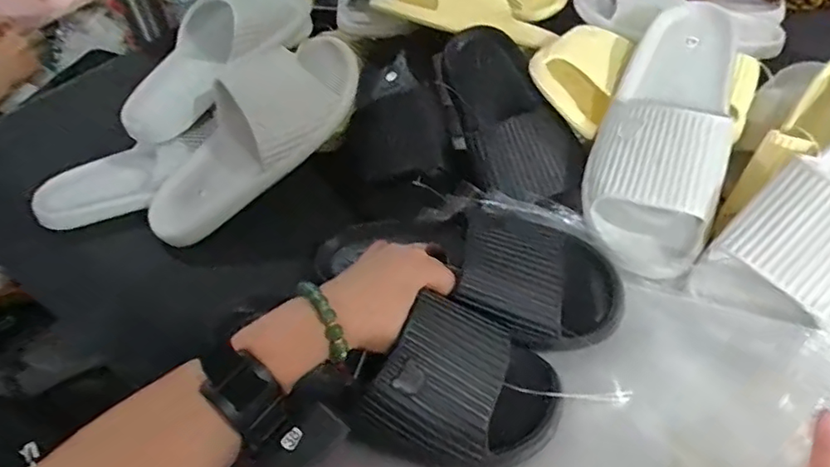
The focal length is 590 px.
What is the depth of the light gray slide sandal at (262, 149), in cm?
59.9
